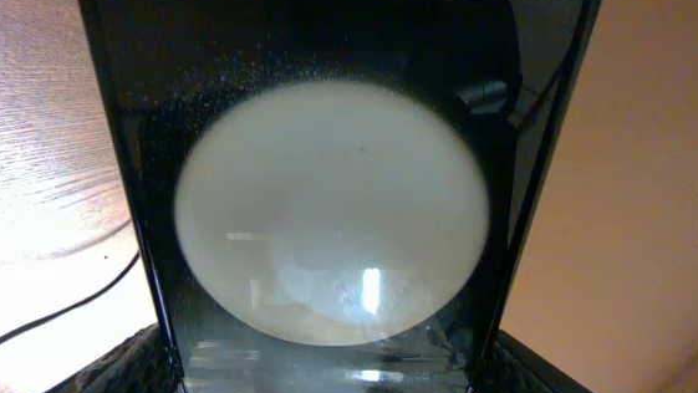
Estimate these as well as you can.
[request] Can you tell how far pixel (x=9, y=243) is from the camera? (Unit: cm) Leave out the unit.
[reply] 25.9
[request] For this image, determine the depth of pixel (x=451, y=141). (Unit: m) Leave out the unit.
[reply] 0.071
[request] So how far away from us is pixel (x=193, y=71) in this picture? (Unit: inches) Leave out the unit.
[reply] 2.5
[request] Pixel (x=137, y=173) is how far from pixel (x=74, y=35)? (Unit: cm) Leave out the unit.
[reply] 22.4
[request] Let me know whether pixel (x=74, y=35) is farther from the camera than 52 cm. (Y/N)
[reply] N.
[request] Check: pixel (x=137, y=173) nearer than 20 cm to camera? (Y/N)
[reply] Y.
